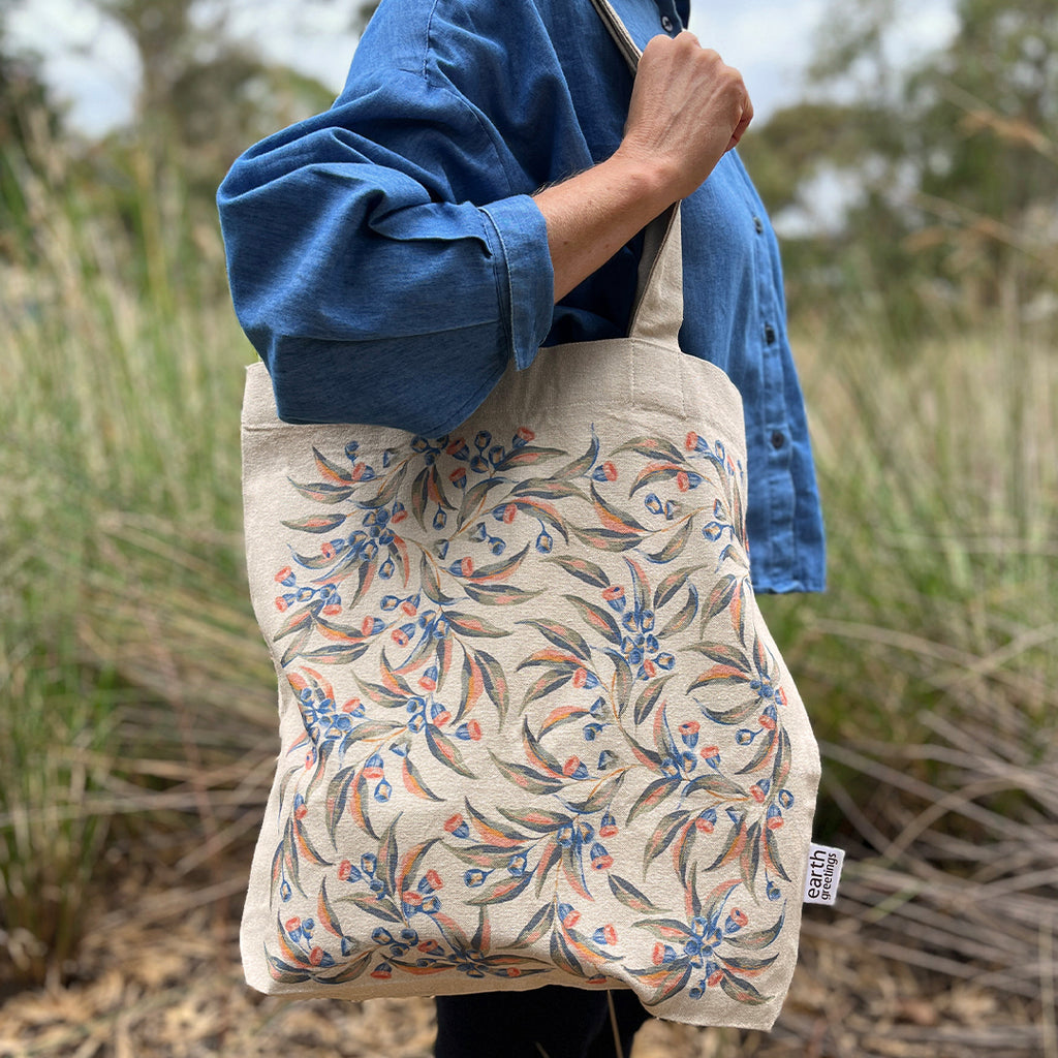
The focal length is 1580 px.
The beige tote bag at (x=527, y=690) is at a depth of 1.015 m.
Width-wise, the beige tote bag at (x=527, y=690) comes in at 0.333 m.
